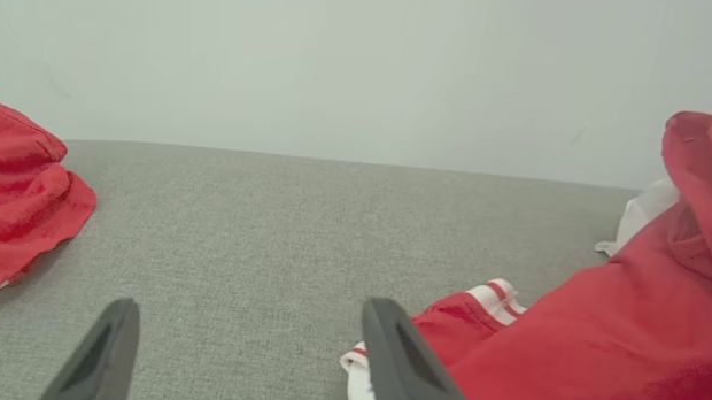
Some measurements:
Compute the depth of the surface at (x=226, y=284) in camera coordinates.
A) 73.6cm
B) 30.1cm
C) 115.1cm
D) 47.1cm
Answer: B
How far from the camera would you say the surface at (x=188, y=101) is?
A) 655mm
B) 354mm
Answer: A
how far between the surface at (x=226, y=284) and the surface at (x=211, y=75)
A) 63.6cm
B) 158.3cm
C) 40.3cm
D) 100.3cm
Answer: C
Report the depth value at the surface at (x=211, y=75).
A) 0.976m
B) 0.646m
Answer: B
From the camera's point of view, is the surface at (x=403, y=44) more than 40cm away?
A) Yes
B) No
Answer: A
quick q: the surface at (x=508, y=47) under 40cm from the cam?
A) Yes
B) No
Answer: B
